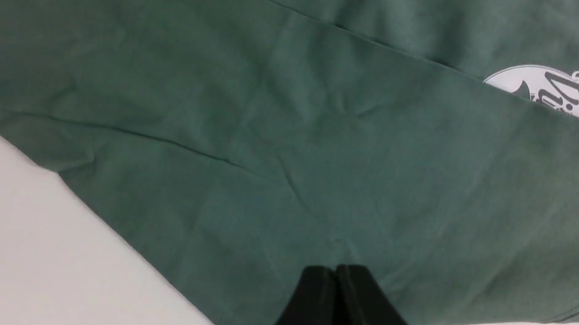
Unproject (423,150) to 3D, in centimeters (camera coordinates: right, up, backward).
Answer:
(7.5, 0.7, -31.0)

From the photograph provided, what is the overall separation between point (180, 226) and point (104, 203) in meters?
0.048

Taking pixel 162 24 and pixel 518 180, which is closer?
pixel 518 180

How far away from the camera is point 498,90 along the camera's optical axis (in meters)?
0.312

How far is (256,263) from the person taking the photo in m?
0.311

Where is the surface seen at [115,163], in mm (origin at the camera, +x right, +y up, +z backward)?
(-102, -1, -334)

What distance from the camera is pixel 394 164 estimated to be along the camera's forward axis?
0.310 metres

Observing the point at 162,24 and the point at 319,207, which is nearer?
the point at 319,207

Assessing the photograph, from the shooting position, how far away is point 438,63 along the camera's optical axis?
0.317 m

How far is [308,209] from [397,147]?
6.1 cm

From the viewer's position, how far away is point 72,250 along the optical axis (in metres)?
0.328

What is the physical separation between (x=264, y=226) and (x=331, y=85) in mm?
90

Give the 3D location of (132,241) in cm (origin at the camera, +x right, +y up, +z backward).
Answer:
(-8.9, -4.5, -32.5)

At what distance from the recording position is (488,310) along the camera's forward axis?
0.972 ft

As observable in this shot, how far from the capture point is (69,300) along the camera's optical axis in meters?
0.323

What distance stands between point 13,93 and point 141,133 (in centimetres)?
8.5

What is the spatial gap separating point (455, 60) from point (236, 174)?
0.142 metres

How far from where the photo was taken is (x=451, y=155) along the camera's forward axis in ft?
1.010

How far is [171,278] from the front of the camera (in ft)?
1.042

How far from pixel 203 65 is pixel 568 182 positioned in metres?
0.218
